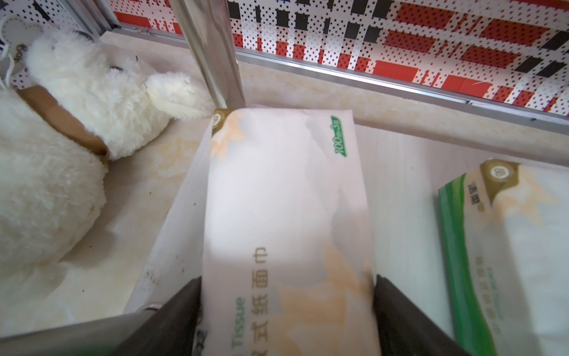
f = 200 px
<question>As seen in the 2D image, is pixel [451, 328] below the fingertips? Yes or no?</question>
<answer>yes</answer>
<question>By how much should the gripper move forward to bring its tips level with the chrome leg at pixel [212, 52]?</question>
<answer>roughly 7.9 centimetres</answer>
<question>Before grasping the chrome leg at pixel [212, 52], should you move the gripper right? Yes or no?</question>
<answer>no</answer>
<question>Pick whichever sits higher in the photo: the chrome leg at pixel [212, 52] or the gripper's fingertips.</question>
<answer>the chrome leg at pixel [212, 52]</answer>
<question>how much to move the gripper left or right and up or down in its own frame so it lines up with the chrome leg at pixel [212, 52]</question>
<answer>left: 4.6 centimetres, then up: 9.6 centimetres</answer>
